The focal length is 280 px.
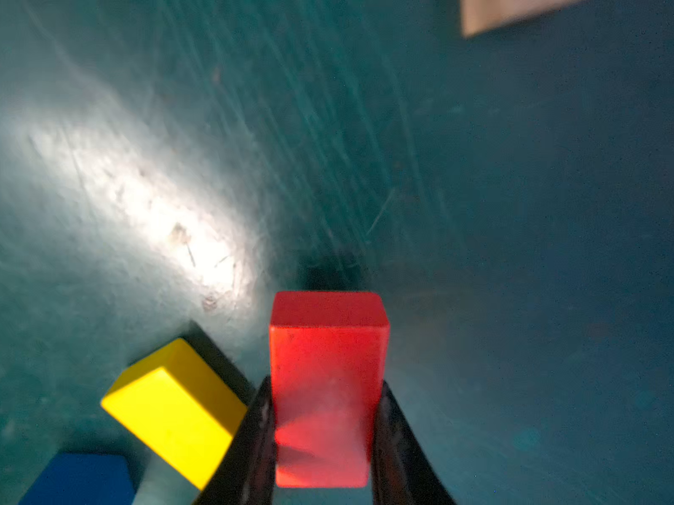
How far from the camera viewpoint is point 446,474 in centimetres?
13.5

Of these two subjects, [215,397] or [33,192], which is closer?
[33,192]

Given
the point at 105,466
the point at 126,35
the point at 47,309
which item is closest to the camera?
the point at 126,35

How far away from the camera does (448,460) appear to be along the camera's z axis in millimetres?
131

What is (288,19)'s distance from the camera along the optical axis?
6.5cm

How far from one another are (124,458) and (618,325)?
0.20 meters

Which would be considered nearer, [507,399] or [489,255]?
[489,255]

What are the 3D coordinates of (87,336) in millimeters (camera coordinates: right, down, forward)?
(-88, 28, 92)

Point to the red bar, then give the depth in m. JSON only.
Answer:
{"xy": [327, 350], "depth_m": 0.070}

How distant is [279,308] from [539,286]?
86 millimetres

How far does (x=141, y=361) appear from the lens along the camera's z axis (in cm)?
9.5

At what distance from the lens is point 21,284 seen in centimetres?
8.2

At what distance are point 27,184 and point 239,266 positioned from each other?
0.206 feet

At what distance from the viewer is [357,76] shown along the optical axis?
0.07 metres

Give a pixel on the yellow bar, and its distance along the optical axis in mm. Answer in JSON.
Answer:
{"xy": [173, 411], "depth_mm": 92}

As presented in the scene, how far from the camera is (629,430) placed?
132 mm

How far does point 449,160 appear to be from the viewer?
0.08 metres

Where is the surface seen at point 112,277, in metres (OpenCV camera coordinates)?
(-0.072, 0.007, 0.084)

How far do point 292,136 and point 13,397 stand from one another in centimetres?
14.2
